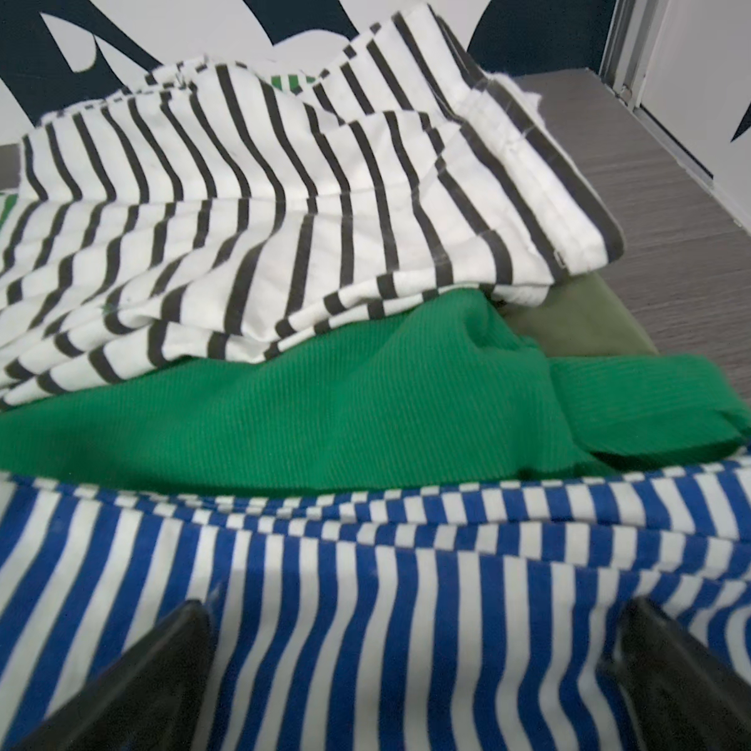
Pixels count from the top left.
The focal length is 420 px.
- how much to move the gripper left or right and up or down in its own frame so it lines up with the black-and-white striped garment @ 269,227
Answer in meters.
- 0.078 m to the left / 0.059 m up
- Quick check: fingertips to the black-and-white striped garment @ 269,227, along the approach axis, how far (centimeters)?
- 14.0 cm
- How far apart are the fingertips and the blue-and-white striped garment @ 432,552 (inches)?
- 0.5 in
